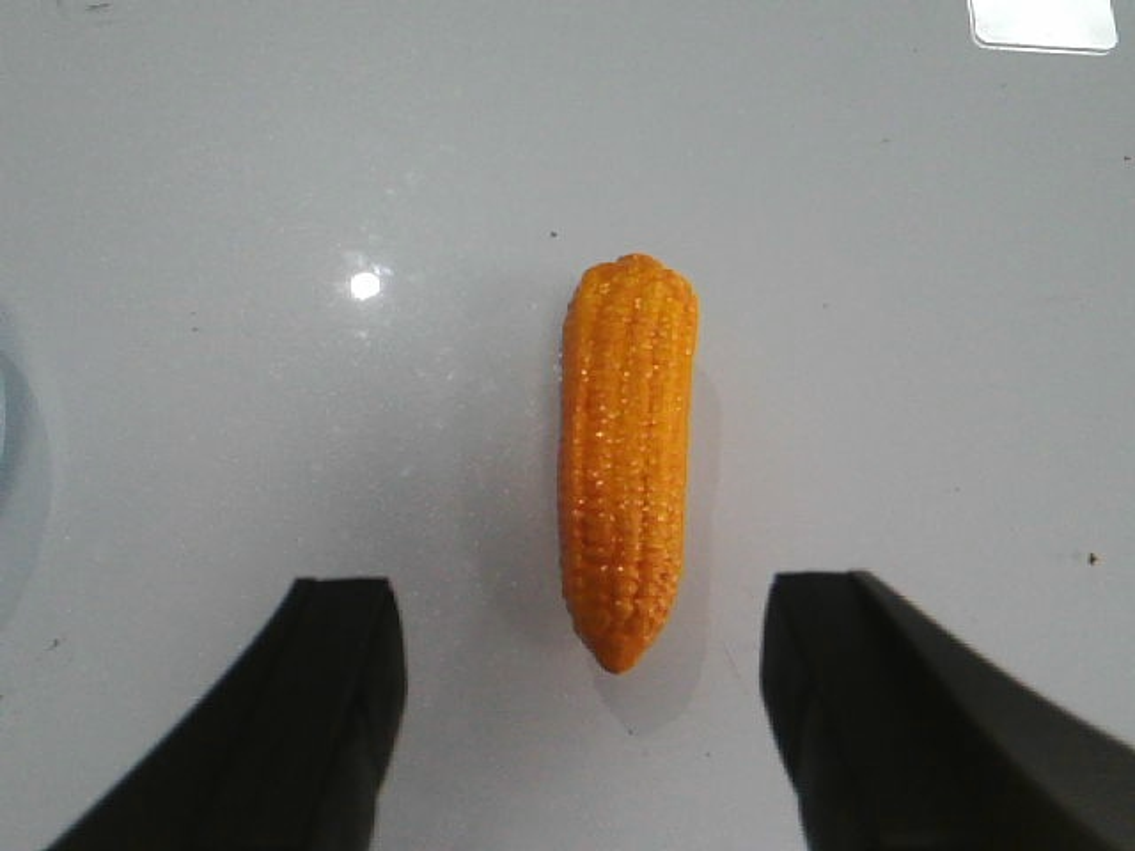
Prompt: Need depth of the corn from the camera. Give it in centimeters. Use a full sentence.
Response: Relative to the camera, the corn sits at a depth of 28.3 centimeters.

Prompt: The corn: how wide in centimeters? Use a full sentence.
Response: The real width of the corn is roughly 4.0 centimeters.

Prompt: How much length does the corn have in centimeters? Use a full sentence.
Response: The physical length of the corn comes to roughly 13.4 centimeters.

